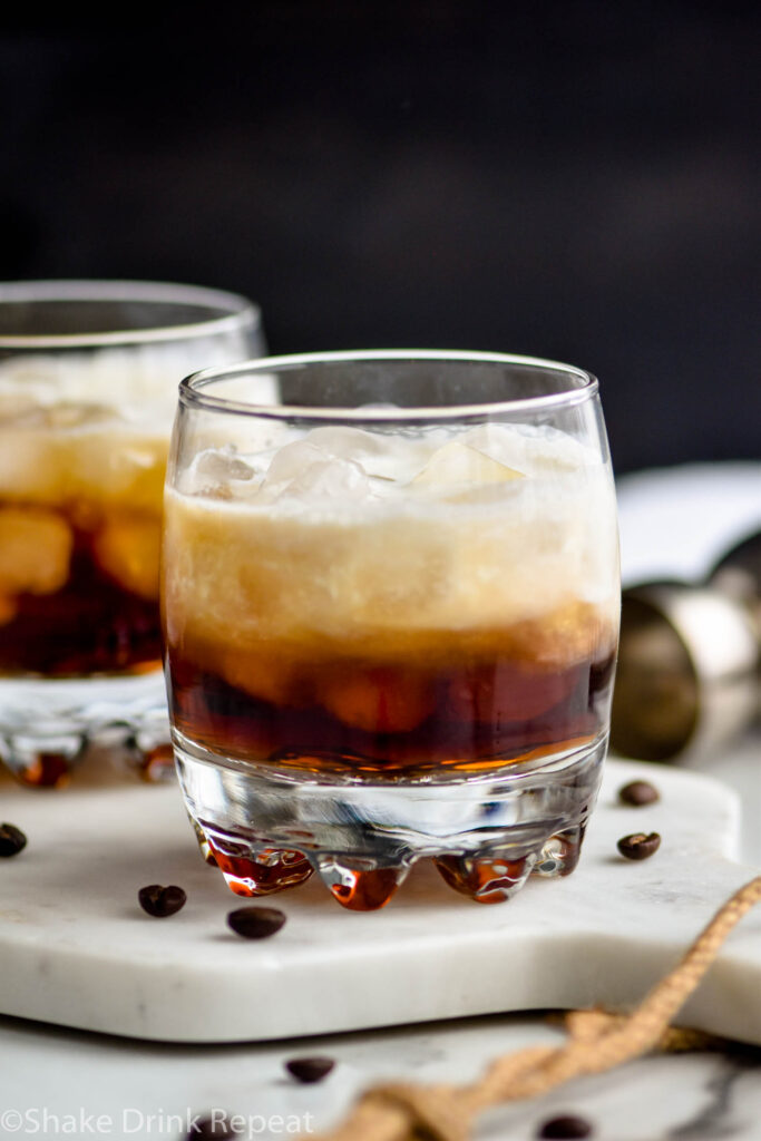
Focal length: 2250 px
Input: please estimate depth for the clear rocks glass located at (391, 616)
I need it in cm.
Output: 38.0 cm.
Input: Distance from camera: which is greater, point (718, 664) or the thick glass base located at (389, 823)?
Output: Point (718, 664).
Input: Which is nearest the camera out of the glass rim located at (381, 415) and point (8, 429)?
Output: The glass rim located at (381, 415).
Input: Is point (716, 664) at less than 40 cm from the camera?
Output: No.
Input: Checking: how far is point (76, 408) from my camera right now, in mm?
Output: 467 mm.
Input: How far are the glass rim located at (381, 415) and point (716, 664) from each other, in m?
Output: 0.167 m.
